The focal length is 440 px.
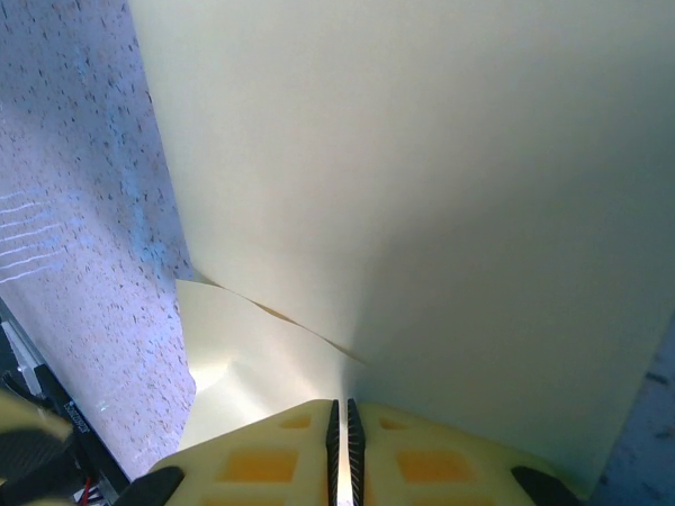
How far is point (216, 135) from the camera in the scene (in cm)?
9.4

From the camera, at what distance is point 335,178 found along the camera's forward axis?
0.07 meters

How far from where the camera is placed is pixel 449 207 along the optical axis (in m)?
0.06

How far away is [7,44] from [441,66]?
0.20 metres

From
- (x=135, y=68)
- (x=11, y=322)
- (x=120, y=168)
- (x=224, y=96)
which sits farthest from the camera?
(x=11, y=322)

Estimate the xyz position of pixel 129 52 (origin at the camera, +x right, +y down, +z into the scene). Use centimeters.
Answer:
(-5.1, -5.0, 10.9)

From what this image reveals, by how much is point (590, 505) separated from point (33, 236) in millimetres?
308

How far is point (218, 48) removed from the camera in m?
0.08

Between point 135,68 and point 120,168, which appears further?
point 120,168

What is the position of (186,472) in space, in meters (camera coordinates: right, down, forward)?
(-0.021, 0.031, 0.061)

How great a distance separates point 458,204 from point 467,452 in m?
0.04

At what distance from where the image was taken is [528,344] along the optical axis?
0.06 meters

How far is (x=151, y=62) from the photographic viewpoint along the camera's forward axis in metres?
0.10

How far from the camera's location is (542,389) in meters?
0.06

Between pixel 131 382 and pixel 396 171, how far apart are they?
8.11 inches

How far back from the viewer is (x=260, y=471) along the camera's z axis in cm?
6.8

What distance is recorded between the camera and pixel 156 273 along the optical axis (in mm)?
146

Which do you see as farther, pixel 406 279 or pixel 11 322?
pixel 11 322

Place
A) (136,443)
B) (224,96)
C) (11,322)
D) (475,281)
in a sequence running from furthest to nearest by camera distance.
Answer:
(11,322) → (136,443) → (224,96) → (475,281)

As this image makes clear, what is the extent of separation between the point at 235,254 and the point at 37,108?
133 millimetres

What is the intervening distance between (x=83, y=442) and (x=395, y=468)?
39.0 cm

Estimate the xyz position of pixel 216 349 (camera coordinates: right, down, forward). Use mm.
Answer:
(-35, 28, 128)

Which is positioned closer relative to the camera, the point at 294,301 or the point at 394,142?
the point at 394,142
